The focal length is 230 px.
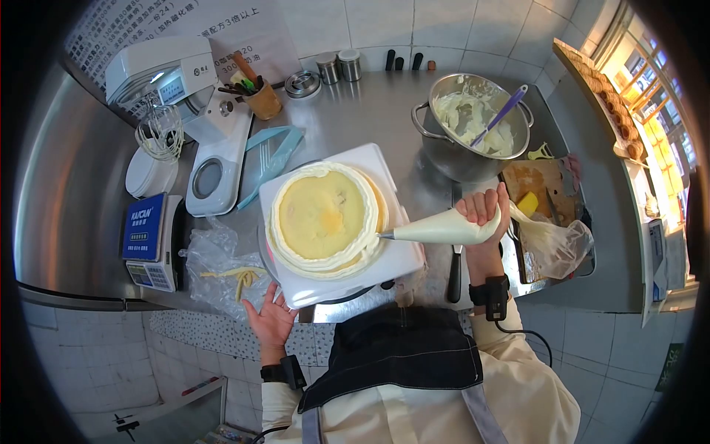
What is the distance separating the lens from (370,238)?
13.43 inches

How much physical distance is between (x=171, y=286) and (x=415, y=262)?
2.372 ft

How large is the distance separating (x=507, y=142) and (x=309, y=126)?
79.2 cm

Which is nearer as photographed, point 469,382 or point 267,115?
point 469,382

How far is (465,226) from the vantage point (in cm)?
29.3

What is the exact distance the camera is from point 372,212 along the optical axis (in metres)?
0.347

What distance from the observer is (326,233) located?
13.91 inches

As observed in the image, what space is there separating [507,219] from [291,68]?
79.2 cm

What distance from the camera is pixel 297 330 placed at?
1.234 m

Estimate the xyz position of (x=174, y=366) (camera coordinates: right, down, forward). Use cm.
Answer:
(-162.5, 125.7, 118.5)

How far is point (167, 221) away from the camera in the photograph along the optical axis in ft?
1.752

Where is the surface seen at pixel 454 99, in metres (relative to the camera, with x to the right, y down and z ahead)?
(0.244, -0.320, 0.484)

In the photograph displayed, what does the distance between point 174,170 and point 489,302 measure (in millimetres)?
1018

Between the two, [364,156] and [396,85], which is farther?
[396,85]

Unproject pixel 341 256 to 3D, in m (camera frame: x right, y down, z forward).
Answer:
(-0.026, 0.049, 0.339)

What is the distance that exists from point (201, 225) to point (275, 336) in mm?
567

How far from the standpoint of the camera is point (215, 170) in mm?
597

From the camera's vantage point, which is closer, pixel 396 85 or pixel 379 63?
pixel 379 63

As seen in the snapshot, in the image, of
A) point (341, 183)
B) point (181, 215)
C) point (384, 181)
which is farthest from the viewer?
point (181, 215)

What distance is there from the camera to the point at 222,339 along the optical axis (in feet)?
4.075

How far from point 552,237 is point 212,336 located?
1854 millimetres

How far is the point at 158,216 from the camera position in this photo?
0.502 m

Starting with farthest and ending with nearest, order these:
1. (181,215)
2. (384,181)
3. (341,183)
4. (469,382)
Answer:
(181,215) → (384,181) → (341,183) → (469,382)
